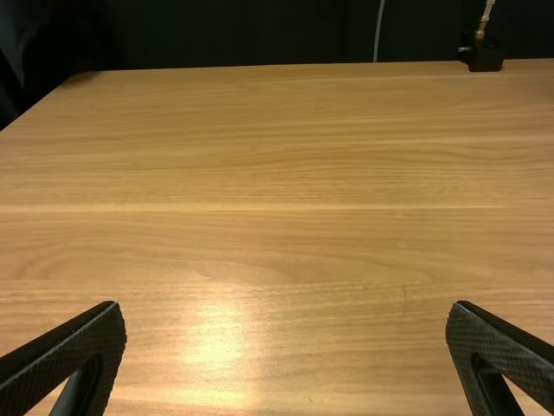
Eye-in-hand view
1. farther from camera: the surface at <365, 272> than the surface at <342, 163>?
no
2. farther from camera: the surface at <295, 313> than the surface at <464, 182>?
no
3. farther from camera: the surface at <383, 321> than the surface at <339, 83>?
no
4. From the camera, how far is the surface at <180, 365> in centimetres? Digits only.
21.1
5. how far away is the surface at <295, 313> from the surface at <339, 83>
I need it in centimetres. Digits only.
38.2
